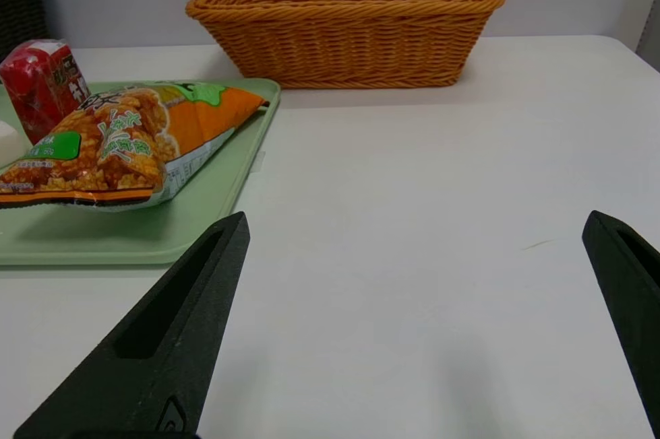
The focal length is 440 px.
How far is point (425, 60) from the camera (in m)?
0.42
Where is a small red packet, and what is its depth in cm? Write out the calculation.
Pixel: (39, 74)
Opposite edges: (11, 101), (78, 69)
Apparent span = √((78 - 11)² + (101 - 69)²) = 74 px
Actual span ≈ 4.7 cm
Depth = focal length × actual span / apparent span = 440 × 4.7 / 74 = 27.9 cm
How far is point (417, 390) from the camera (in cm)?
19.8
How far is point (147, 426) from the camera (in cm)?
6.5
